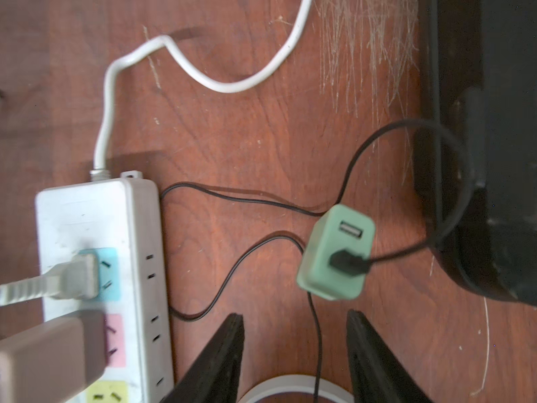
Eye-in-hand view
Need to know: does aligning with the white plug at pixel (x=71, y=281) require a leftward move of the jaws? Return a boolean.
True
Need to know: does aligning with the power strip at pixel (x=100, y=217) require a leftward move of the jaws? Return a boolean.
True
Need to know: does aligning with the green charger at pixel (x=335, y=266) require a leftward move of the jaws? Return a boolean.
False
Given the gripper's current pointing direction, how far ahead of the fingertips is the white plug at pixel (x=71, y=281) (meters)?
It's 0.040 m.
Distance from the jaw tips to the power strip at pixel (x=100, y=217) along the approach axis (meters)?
Close to 0.068 m.
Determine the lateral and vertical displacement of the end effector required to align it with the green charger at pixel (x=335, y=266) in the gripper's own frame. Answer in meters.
Go 0.014 m to the right and 0.021 m up.
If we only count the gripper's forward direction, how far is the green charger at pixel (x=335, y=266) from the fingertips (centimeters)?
Approximately 1.2 cm.
